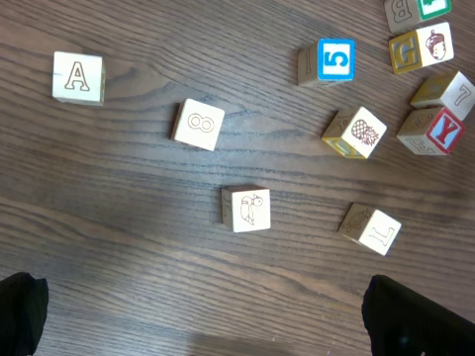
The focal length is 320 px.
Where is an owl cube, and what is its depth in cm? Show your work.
Location: (423, 48)
Edge pixels: (416, 29), (426, 65)
Size in pixels = √((426 - 416)² + (65 - 29)²) = 37 px
Real size ≈ 3.0 cm
Depth = focal length × real size / size in pixels = 320 × 3.0 / 37 = 25.9 cm
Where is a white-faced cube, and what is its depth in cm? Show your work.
Location: (79, 68)
Edge pixels: (53, 76), (104, 81)
Size in pixels = √((104 - 53)² + (81 - 76)²) = 51 px
Real size ≈ 3.2 cm
Depth = focal length × real size / size in pixels = 320 × 3.2 / 51 = 20.1 cm
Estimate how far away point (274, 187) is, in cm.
27.4
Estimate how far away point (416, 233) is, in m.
0.306
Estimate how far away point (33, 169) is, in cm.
23.7
